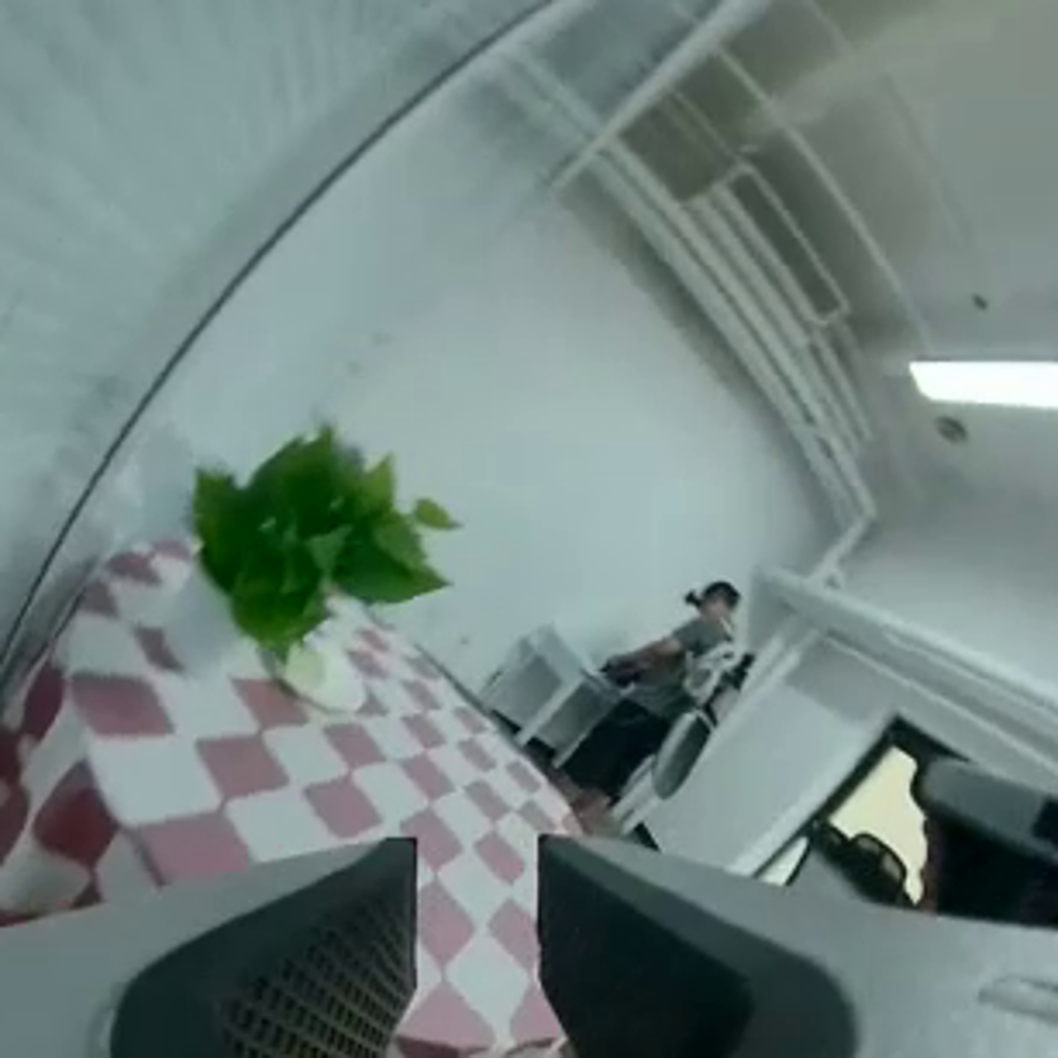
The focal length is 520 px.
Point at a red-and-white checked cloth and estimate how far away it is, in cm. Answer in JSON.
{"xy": [125, 777], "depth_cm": 30.7}
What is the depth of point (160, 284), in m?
0.29
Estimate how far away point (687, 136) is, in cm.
206.6
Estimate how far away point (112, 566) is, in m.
0.48
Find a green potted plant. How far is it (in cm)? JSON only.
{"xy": [263, 539], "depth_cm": 36.2}
